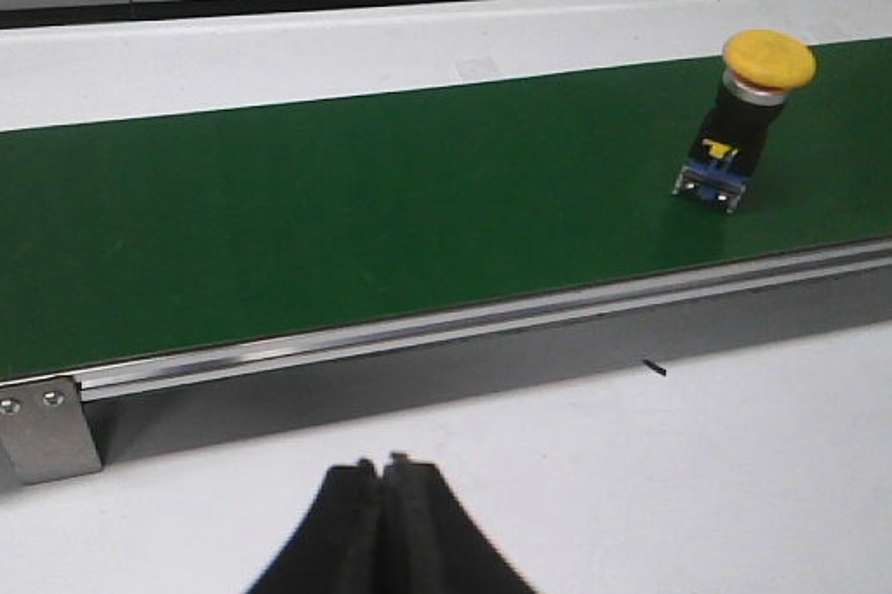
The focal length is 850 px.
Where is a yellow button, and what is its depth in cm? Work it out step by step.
Pixel: (764, 58)
Opposite edges: (725, 59), (814, 59)
Apparent size = 814 - 725 = 89 px
Physical size ≈ 3.7 cm
Distance = focal length × physical size / apparent size = 850 × 3.7 / 89 = 35.3 cm
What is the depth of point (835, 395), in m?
0.434
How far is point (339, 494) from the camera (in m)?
0.108
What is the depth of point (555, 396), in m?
0.421
